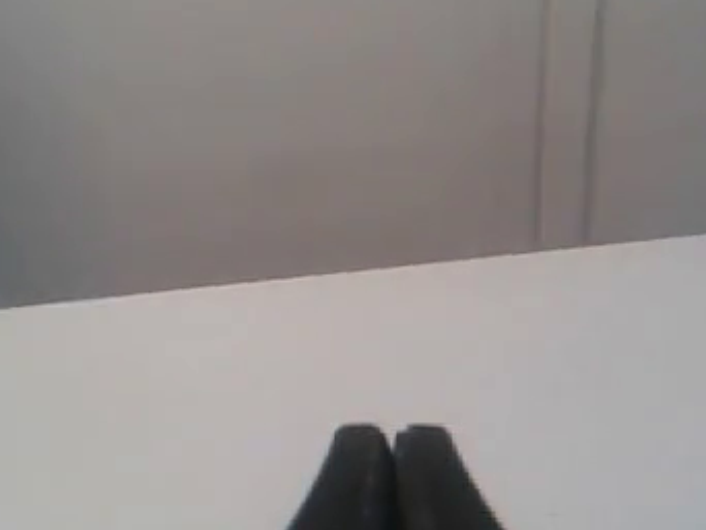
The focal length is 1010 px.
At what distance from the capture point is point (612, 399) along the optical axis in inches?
28.27

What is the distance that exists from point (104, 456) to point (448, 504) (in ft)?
2.086

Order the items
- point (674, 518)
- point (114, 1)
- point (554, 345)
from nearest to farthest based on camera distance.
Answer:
point (674, 518), point (554, 345), point (114, 1)

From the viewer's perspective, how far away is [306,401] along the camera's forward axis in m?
0.739

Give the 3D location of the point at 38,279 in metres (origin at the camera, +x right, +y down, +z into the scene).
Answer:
(-0.414, 0.018, 1.354)

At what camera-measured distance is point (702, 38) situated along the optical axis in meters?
1.221

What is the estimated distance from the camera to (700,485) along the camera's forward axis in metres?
0.633

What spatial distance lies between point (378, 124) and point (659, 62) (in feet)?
1.159

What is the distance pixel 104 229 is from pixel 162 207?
0.270 feet

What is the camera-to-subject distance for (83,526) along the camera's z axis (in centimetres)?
63.8

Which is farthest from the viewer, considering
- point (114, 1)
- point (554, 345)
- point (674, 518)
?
point (114, 1)

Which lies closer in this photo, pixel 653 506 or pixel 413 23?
pixel 653 506

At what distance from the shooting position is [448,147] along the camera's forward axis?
1.286 meters

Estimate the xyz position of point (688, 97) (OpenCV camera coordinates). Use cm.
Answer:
(42.0, -21.0, 126.1)

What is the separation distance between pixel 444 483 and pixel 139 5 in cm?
115.9

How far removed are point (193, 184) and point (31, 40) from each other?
25.6 centimetres

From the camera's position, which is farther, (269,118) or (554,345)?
(269,118)

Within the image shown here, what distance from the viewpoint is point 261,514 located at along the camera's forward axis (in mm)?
638

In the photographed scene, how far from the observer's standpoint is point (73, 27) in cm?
119.4

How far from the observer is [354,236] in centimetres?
134.0

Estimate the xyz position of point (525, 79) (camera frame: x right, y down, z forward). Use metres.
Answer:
(0.213, -0.230, 1.243)

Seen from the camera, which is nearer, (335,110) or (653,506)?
(653,506)

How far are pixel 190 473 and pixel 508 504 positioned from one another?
0.208 metres
